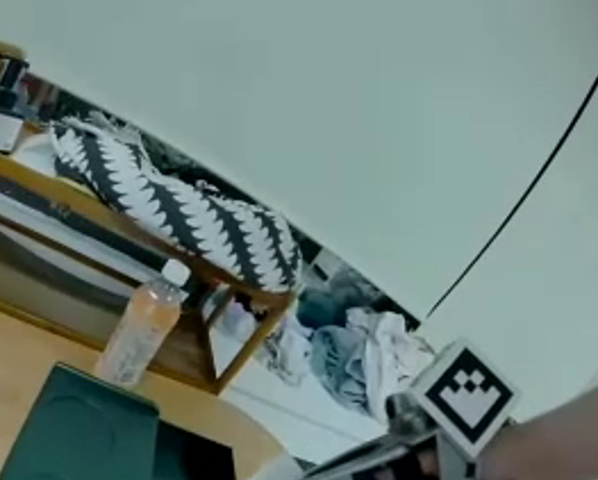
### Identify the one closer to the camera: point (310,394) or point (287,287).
point (287,287)

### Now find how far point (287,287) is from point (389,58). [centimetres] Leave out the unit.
79.2

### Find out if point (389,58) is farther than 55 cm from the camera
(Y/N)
Y

